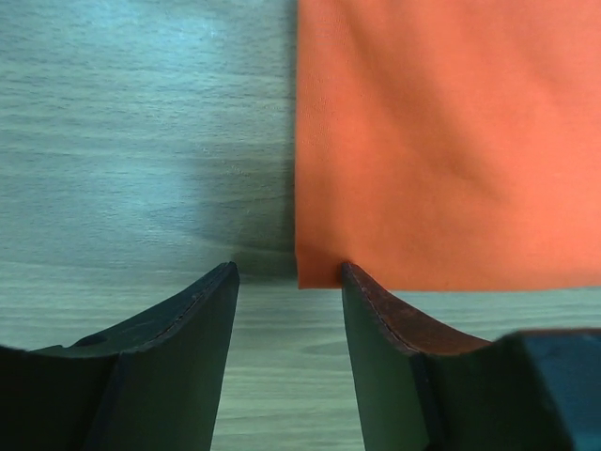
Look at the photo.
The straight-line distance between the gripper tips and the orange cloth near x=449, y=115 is 8 cm.
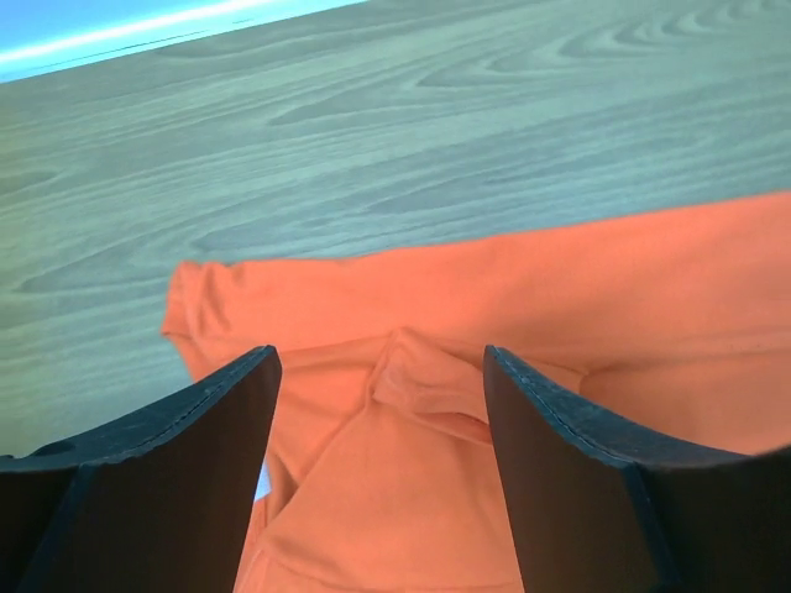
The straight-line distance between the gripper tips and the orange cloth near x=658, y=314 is 21 cm.
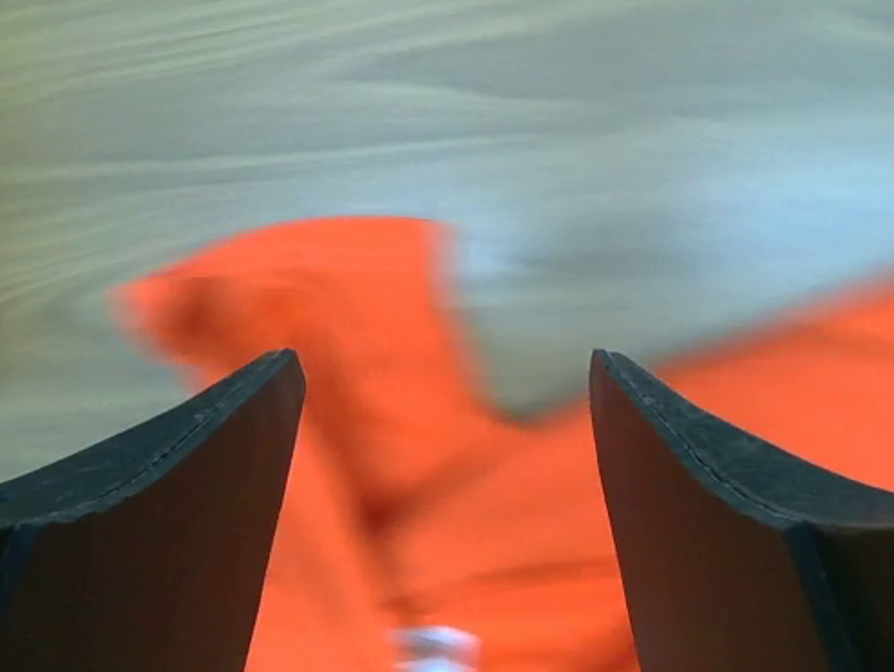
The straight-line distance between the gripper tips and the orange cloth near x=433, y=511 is 13 cm.
